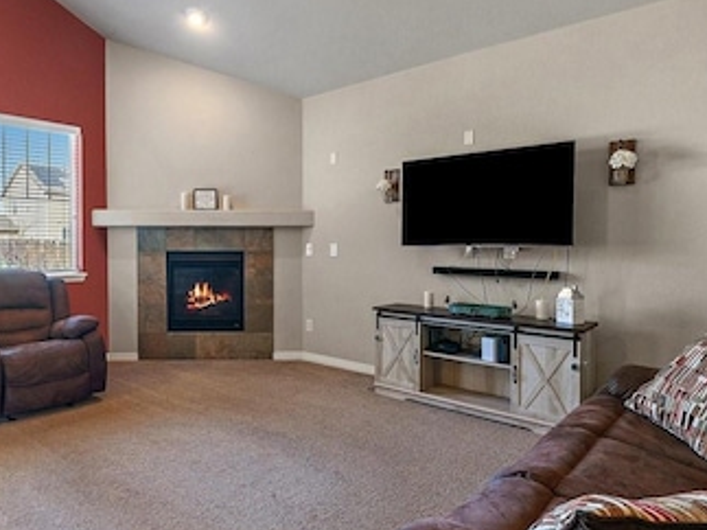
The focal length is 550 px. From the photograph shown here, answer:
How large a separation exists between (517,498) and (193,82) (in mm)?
5051

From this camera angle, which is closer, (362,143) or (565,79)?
(565,79)

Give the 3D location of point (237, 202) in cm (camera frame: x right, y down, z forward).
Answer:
(-127, -66, 565)

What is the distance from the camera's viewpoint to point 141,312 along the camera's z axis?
212 inches

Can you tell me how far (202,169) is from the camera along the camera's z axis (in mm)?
5579

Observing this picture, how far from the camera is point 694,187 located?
3701 millimetres

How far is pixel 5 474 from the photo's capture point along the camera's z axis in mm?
2666

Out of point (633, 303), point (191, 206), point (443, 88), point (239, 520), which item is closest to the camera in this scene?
point (239, 520)

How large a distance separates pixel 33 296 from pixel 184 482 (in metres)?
2.25

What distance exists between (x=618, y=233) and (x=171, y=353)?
159 inches

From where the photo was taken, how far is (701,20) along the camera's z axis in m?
3.62

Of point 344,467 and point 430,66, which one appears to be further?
point 430,66

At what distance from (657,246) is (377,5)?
8.08 ft

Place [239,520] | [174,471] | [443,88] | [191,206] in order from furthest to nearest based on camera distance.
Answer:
[191,206], [443,88], [174,471], [239,520]

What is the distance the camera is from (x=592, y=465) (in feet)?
6.74

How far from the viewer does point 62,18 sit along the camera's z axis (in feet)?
15.8

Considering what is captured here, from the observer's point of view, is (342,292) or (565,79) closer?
(565,79)

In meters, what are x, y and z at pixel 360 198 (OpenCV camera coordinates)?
(0.00, -0.64, 5.26)

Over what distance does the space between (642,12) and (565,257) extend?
163cm

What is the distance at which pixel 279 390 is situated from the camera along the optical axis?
4.47 m

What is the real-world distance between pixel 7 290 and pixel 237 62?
294 centimetres

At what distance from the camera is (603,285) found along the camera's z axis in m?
4.03

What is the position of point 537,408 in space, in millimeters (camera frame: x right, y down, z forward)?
(1136, 921, 3844)
